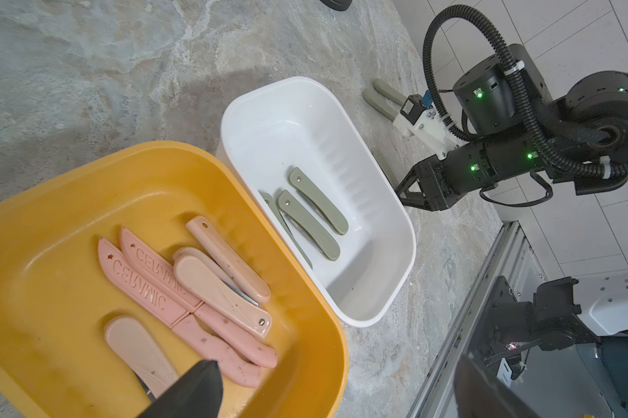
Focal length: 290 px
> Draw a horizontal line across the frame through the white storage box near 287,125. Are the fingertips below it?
Yes.
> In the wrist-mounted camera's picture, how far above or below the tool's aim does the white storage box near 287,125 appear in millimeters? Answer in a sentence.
You need 4 mm up.
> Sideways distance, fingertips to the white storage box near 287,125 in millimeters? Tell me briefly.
Should be 69 mm left.
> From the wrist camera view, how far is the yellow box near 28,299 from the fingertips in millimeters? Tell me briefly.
Around 226 mm, I'd say.
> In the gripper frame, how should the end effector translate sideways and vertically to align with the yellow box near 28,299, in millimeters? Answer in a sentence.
Move 205 mm left and 50 mm down.
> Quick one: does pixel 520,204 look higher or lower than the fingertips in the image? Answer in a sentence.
In the image, pixel 520,204 appears higher than the fingertips.
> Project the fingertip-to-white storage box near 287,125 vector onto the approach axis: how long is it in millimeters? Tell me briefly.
299 mm from the fingertips.
